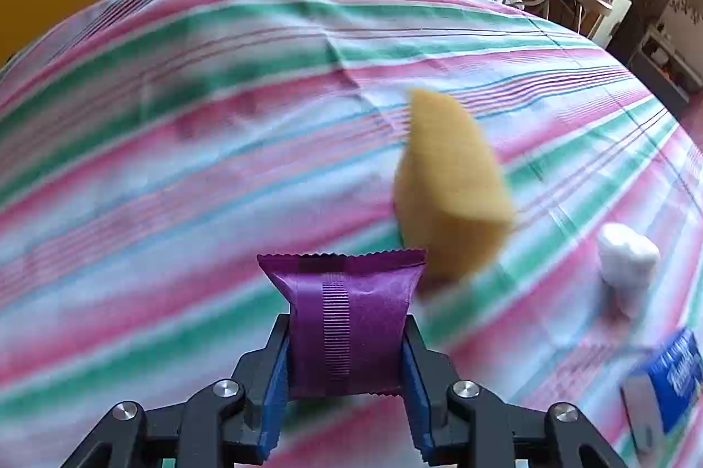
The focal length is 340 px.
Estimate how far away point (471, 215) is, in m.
0.113
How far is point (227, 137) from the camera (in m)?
0.185
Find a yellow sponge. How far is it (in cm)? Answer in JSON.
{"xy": [455, 209], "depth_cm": 11.5}
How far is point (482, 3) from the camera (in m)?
0.331
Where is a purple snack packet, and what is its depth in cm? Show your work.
Pixel: (347, 302)
Opposite edges: (341, 254), (346, 395)
Size in the image = sqrt((346 - 341)^2 + (395 - 254)^2) = 141 px
Physical size ≈ 4.4 cm
Distance = focal length * physical size / size in the image = 340 * 4.4 / 141 = 10.6 cm
